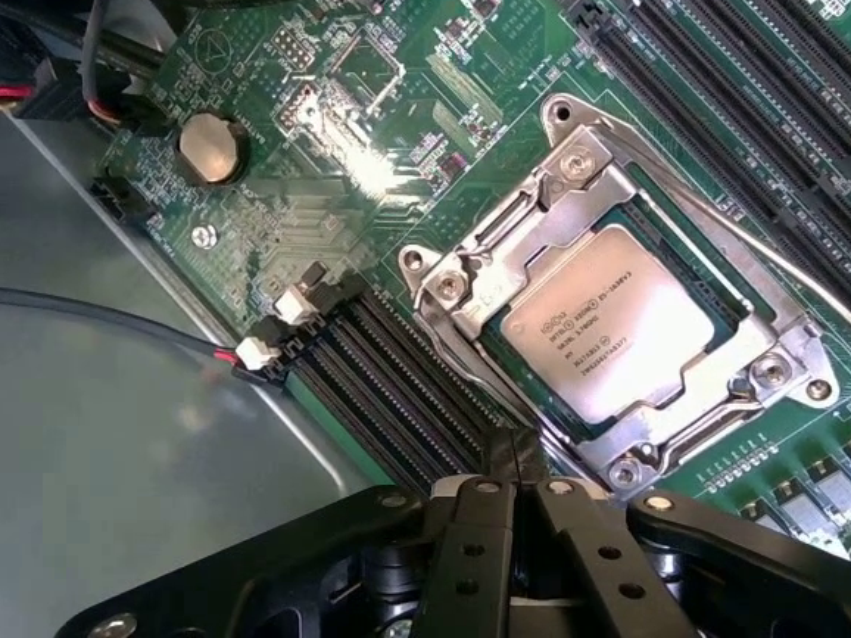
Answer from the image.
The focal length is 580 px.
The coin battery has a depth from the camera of 0.169m.
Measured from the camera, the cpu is 0.145m away.
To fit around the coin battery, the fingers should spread 0.023m.
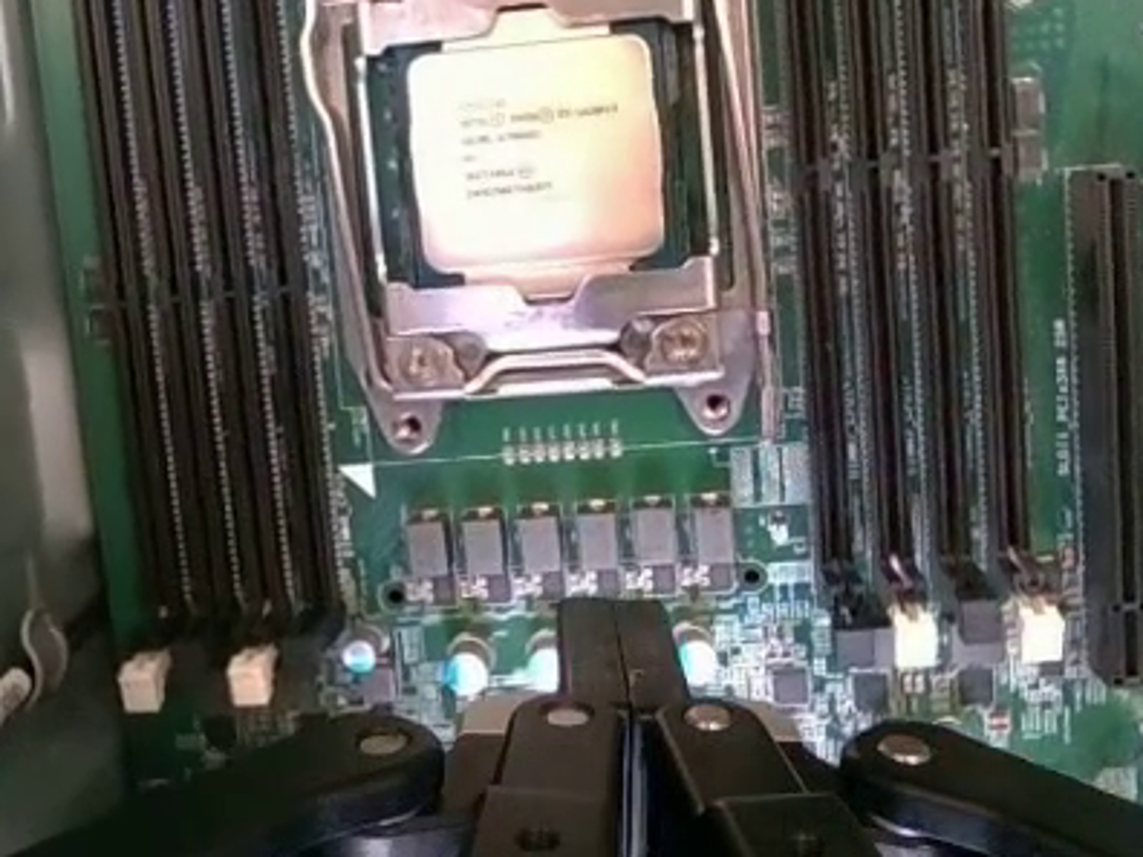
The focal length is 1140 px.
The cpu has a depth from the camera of 0.195m.
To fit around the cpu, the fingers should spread 0.044m.
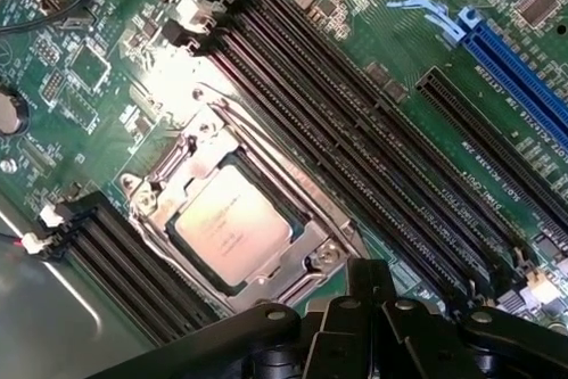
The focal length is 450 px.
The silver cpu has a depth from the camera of 0.180m.
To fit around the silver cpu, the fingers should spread 0.039m.
